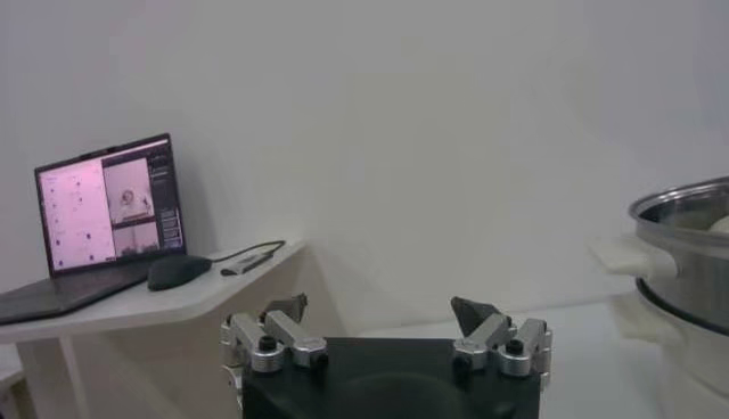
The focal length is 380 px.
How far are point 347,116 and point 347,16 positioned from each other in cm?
17.9

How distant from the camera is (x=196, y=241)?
2.667ft

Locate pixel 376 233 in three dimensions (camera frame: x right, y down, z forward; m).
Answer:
(0.019, 0.044, 0.727)

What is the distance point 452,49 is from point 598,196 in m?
0.35

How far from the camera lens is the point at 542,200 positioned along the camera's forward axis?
0.65m

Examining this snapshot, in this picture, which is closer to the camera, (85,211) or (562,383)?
(562,383)

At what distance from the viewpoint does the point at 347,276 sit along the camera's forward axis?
2.465 feet

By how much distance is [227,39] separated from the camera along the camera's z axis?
738mm

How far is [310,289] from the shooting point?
77.3cm

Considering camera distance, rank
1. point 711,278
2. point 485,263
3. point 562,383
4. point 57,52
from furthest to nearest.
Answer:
point 57,52 > point 485,263 > point 562,383 > point 711,278

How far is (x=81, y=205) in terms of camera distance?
2.598 ft

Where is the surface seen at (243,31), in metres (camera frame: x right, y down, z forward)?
(-0.241, -0.352, 0.729)

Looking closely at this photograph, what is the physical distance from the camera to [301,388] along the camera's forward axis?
136mm

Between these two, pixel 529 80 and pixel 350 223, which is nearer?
pixel 529 80

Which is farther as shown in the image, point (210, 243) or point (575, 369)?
point (210, 243)

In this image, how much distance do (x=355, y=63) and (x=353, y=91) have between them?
0.05m

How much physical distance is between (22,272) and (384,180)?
0.94 metres

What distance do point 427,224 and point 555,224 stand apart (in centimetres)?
22.2

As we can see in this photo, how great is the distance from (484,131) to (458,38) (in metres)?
0.17

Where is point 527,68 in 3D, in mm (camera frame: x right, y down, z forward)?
(274, -241, 631)

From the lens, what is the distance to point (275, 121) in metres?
0.74

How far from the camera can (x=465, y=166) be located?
26.56 inches

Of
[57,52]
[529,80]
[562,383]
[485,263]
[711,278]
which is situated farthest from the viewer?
[57,52]
